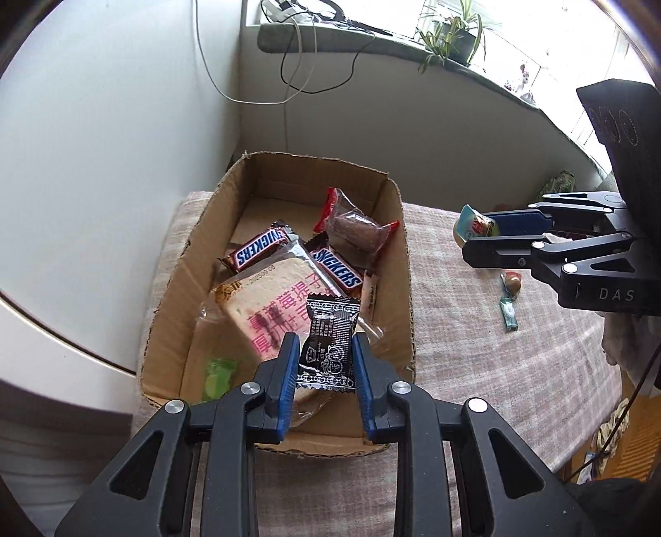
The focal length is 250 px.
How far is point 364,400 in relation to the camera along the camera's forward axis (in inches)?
3.09

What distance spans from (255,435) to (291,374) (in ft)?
0.101

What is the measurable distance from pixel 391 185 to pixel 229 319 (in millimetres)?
203

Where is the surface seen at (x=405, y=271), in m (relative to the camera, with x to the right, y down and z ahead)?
(0.063, -0.002, 0.194)

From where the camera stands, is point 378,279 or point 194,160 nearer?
point 378,279

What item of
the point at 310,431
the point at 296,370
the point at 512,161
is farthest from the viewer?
the point at 512,161

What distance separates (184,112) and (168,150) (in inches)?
2.70

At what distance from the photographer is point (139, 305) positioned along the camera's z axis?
0.203 meters

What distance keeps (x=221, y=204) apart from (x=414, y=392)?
0.221 metres

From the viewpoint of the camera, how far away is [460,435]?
60 mm

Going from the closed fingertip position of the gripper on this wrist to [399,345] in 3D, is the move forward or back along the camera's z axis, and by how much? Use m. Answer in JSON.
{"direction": "forward", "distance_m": 0.042}

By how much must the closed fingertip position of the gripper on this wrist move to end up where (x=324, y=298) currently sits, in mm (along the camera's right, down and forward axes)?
(-1, -22, 1)

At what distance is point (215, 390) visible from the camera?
6.66 inches

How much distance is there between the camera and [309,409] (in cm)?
15.5

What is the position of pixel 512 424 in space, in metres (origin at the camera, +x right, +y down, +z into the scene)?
(0.205, 0.165, 0.184)

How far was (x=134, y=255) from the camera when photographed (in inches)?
7.70

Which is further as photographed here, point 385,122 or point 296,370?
point 385,122

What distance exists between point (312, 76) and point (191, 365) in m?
0.608

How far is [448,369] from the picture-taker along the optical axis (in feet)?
0.710

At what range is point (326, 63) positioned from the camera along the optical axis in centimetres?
43.1

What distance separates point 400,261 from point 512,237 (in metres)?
0.103

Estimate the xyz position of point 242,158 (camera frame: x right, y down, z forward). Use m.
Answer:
(-0.088, -0.122, 0.237)

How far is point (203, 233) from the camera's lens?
19.6cm

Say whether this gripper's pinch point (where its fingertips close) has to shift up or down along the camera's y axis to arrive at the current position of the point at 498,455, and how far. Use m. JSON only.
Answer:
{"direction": "down", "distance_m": 0.017}

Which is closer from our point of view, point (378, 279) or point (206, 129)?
point (378, 279)

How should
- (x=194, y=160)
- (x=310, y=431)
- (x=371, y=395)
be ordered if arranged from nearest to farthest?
1. (x=371, y=395)
2. (x=310, y=431)
3. (x=194, y=160)

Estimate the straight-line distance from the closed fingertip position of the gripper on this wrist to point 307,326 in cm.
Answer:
4.6
